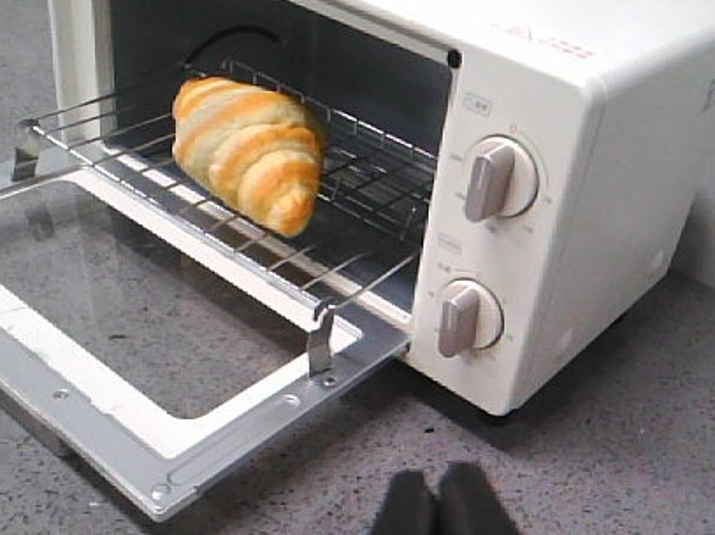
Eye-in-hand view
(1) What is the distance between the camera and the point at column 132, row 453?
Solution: About 37.6 cm from the camera.
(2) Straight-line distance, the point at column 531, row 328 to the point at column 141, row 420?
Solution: Around 18.2 cm, point to point.
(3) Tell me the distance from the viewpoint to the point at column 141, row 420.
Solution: Estimated at 39.4 cm.
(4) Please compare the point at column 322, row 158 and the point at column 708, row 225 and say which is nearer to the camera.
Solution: The point at column 322, row 158, it seems.
